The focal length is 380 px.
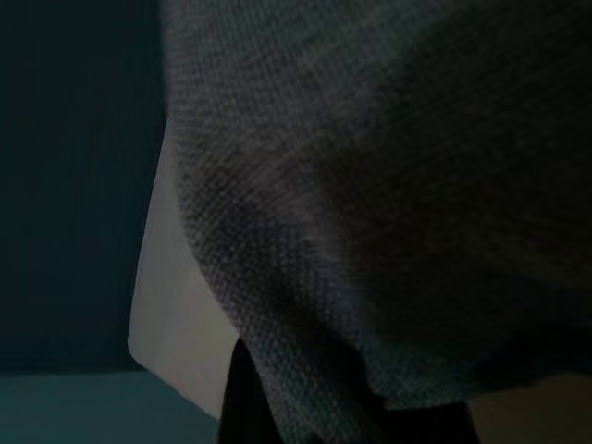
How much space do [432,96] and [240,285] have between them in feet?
0.155

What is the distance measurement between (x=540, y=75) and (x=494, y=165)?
0.017 metres

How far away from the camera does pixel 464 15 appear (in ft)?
0.214

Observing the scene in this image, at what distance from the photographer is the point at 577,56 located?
0.061 m

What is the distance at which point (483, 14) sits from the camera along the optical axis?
0.064m

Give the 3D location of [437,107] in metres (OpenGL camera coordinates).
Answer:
(0.025, 0.019, -0.066)

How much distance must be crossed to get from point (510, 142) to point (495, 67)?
0.045 feet

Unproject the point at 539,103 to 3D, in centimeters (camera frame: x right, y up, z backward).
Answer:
(4.1, 1.9, -6.3)

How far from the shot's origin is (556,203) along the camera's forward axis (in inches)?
2.50

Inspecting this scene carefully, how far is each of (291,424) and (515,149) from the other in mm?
59

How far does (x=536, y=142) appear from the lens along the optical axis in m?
0.063

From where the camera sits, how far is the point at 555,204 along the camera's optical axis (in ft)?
0.209

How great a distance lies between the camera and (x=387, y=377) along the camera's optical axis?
0.062m

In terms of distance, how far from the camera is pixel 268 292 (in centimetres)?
6.4

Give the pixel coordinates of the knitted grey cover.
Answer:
[388, 184]
